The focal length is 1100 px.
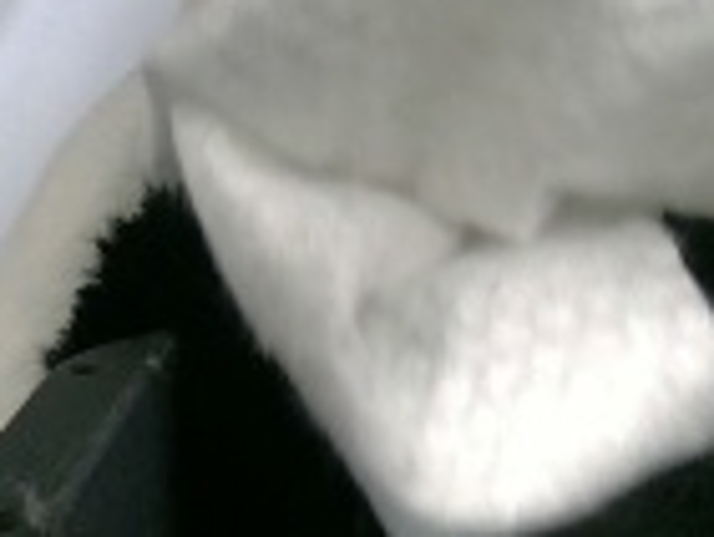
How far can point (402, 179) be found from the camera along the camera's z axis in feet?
0.299

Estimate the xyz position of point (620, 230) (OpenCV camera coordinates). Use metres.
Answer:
(0.023, -0.003, 0.096)

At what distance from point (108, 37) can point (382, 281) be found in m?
0.216

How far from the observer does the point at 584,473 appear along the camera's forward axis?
0.093 metres

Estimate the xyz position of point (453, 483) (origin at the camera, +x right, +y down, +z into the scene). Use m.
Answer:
(0.008, 0.018, 0.090)

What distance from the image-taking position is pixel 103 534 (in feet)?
0.254

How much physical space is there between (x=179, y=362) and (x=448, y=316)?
25 millimetres

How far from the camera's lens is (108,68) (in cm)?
28.3

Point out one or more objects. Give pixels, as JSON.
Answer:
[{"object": "wipe", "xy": [534, 58]}]

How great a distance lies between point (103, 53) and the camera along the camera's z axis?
0.286 metres

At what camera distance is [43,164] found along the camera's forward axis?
0.266 m

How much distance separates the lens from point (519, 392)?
92 mm

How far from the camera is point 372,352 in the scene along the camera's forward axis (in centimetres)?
9.2
